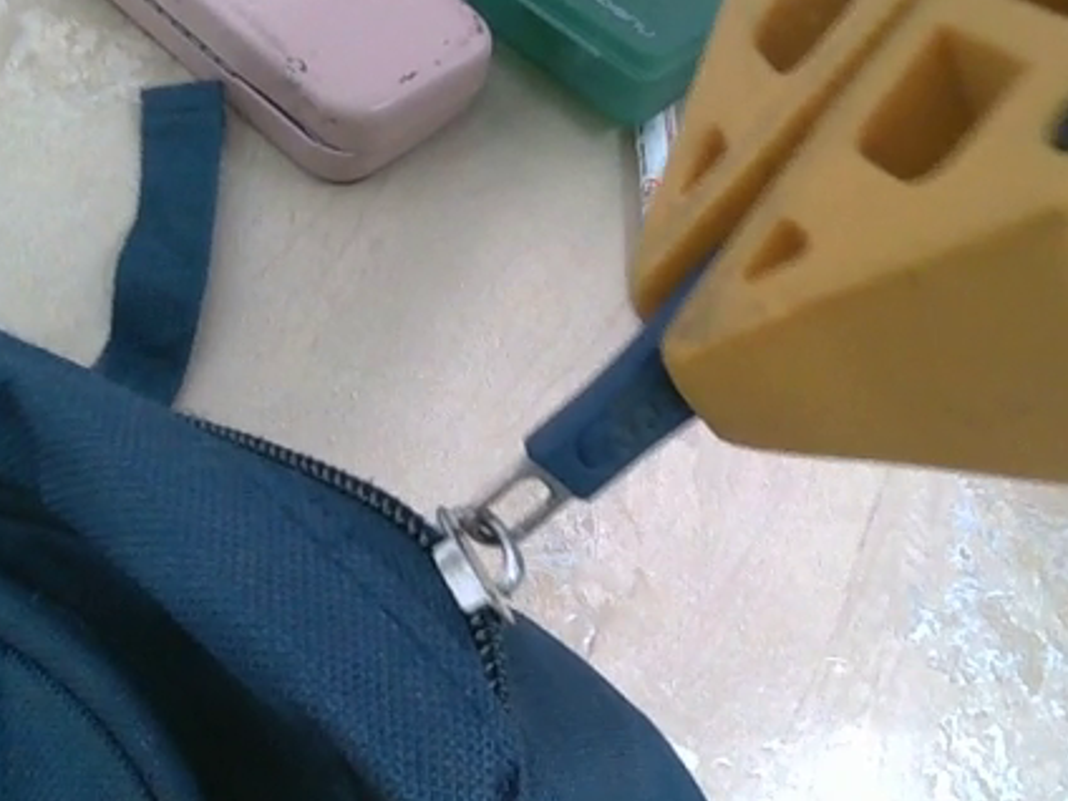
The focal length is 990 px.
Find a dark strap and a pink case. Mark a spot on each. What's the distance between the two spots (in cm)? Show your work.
Dark strap: pixel (162, 275), depth ≈ 25.9 cm
Pink case: pixel (341, 49), depth ≈ 27.7 cm
Offset across the image ≈ 8.2 cm
Depth offset = 27.7 - 25.9 = 1.8 cm
Straight-line distance = √(offset across the image² + depth offset²) = √(8.2² + 1.8²) = 8.4 cm
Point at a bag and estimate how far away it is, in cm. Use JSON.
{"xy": [56, 661], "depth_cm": 15.6}
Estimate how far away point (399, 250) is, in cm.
28.5
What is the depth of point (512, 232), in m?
0.297
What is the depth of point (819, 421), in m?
0.084
